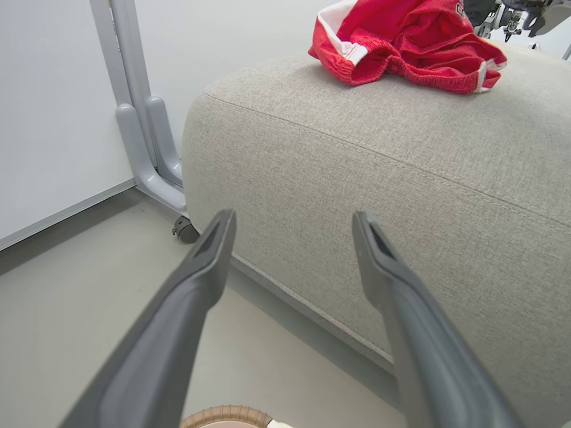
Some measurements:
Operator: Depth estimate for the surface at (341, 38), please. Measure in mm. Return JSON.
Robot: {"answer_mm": 342}
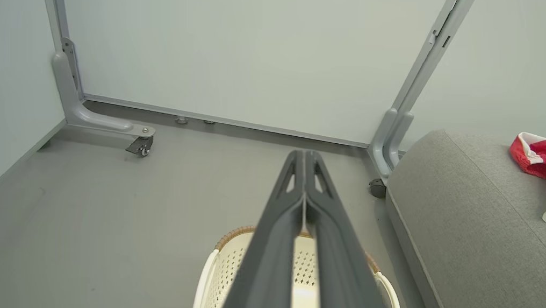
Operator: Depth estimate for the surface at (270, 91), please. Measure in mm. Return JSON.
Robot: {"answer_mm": 811}
